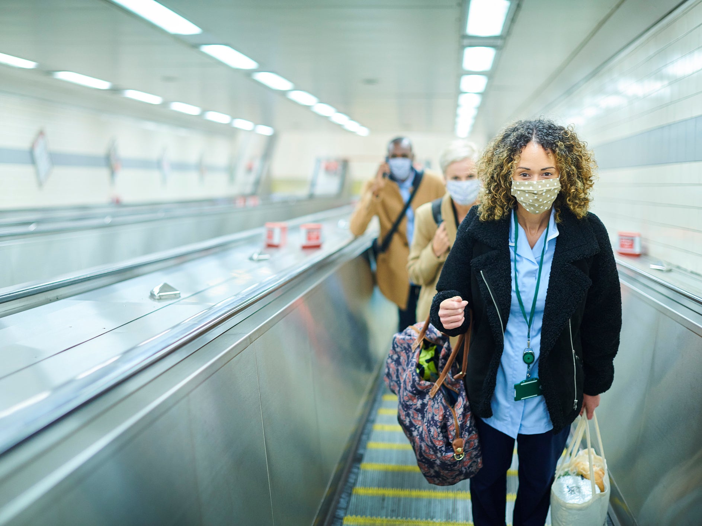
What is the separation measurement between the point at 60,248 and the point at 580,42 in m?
5.32

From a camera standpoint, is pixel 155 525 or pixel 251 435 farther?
pixel 251 435

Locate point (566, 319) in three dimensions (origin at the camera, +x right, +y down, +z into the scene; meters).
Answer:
(0.72, 0.19, 1.79)

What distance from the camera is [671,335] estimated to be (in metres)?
2.34

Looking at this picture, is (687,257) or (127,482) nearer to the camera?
(127,482)

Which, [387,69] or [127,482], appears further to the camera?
[387,69]

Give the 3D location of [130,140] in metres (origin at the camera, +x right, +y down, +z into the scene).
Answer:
(-4.72, -2.64, 11.56)

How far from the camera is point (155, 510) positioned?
133 centimetres

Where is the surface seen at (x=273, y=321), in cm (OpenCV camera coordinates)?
(-33, 24, 227)

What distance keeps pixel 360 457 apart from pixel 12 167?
24.8ft

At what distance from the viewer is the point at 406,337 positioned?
7.65 ft

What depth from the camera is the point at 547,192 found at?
178 cm

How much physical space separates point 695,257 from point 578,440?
1582mm

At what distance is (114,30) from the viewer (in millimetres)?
4398

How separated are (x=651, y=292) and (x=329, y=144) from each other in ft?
60.2

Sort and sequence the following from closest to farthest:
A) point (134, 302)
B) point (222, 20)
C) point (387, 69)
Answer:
point (134, 302) → point (222, 20) → point (387, 69)

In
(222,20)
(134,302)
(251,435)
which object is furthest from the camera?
(222,20)

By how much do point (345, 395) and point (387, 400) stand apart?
1125 mm

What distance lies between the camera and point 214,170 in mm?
16438

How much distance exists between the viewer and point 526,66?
5734 mm

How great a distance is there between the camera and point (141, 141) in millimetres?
12070

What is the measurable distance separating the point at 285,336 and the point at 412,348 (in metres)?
0.57

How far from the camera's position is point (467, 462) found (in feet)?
6.89
